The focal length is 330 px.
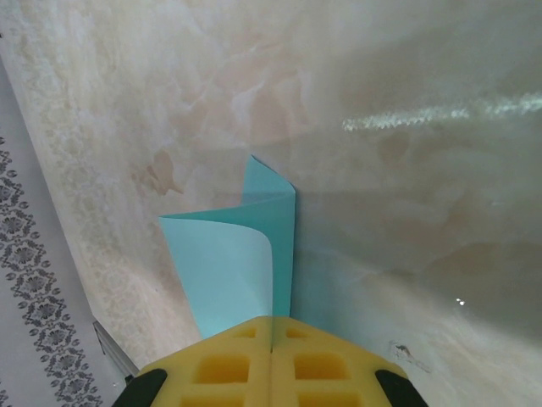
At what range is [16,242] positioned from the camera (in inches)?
23.61

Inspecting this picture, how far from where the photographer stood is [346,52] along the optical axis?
9.2 cm

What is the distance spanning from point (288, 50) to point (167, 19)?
3.07 inches

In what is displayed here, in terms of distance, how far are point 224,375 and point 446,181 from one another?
0.228ft

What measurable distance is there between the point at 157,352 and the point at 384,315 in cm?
31.1

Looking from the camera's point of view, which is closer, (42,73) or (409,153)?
(409,153)

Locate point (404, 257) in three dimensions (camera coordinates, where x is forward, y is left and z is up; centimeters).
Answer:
(9.8, -3.9, -1.5)

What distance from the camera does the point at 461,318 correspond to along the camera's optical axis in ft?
0.296

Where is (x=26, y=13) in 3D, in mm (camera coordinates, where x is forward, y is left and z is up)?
(333, 247, 196)

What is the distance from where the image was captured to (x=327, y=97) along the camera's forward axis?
0.101m

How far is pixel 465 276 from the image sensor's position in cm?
8.6

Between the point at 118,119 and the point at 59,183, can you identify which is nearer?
the point at 118,119

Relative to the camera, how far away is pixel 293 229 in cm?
12.7

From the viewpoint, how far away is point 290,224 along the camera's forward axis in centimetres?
12.6

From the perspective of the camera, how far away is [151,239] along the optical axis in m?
0.257

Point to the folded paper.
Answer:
[224,271]

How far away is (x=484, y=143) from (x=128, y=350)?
521mm

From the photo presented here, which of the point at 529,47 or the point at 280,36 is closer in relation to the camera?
the point at 529,47
